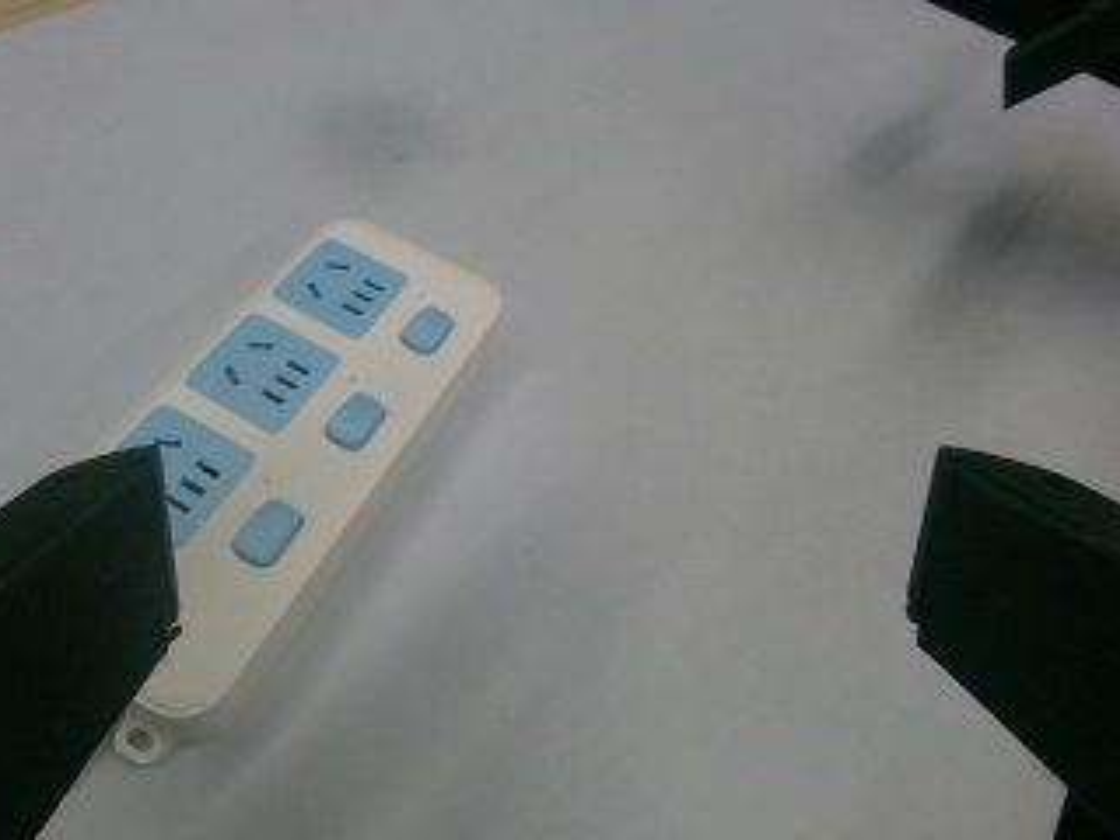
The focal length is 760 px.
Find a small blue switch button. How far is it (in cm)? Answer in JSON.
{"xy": [267, 533], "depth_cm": 19.8}
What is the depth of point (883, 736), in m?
0.22
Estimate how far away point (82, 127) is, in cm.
31.8
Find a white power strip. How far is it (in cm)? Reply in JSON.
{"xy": [288, 421], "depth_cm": 21.9}
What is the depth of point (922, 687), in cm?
23.0
